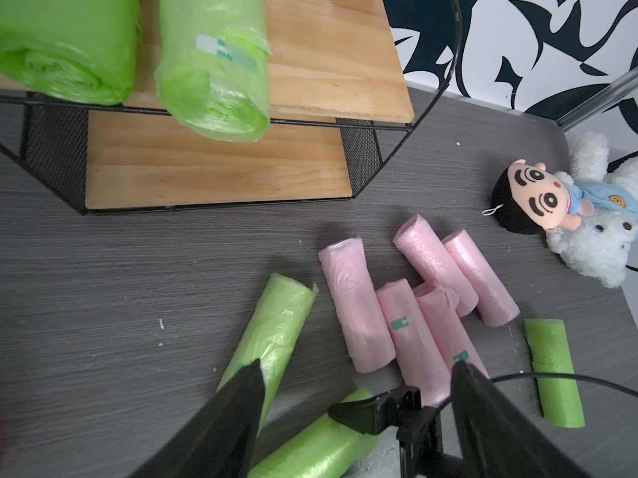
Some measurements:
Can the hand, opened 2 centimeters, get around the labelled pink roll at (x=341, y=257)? No.
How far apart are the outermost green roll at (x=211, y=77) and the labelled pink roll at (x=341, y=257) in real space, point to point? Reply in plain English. Around 20.6 centimeters, point to point.
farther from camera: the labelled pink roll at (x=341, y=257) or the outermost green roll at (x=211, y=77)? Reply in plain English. My answer is the labelled pink roll.
